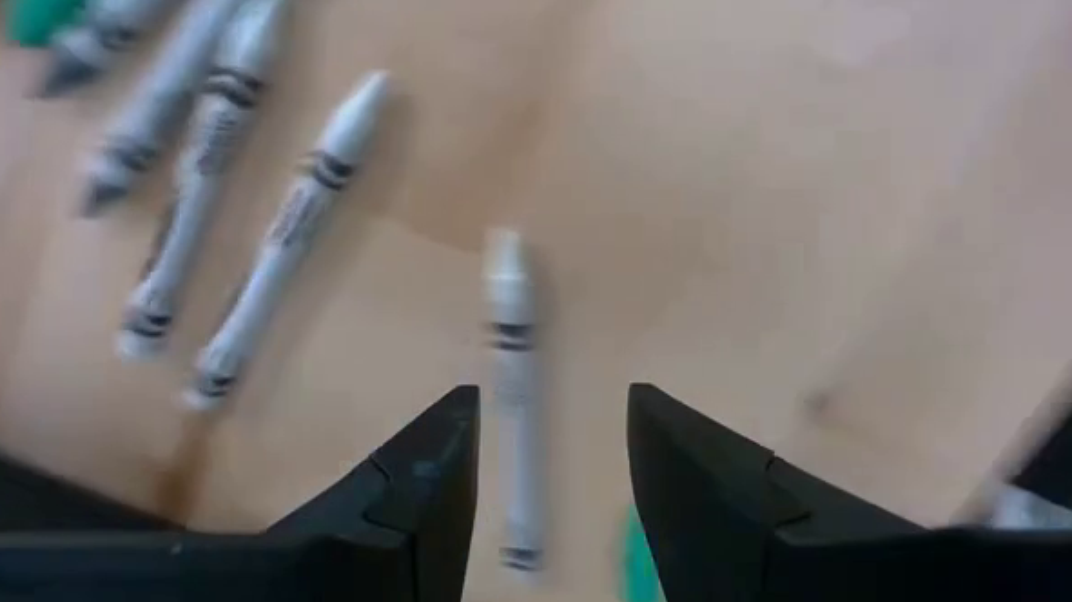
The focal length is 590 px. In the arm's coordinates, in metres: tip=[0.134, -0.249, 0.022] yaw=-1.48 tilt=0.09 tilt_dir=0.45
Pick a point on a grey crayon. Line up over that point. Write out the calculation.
Grey crayon: at (155, 111)
Spot straight below the gripper: (549, 354)
Offset right in the image ≈ -0.087 m
Offset up in the image ≈ 0.057 m
Image right, in the arm's axes = (cos(yaw), sin(yaw)) = (cos(-1.48), sin(-1.48)) = (0.091, -0.996)
Image up, in the arm's axes = (-sin(yaw), cos(yaw)) = (0.996, 0.091)
Move = offset right * image right + offset up * image up = -0.087 * (0.091, -0.996) + 0.057 * (0.996, 0.091) = (0.049, 0.092) m
New position = tip + move = (0.134, -0.249) + (0.049, 0.092) = (0.183, -0.157) m
Length of the move = sqrt(0.049^2 + 0.092^2) = 0.104 m
Lined up before moving (within 0.02 m)? 0.104 >= 0.02, so no
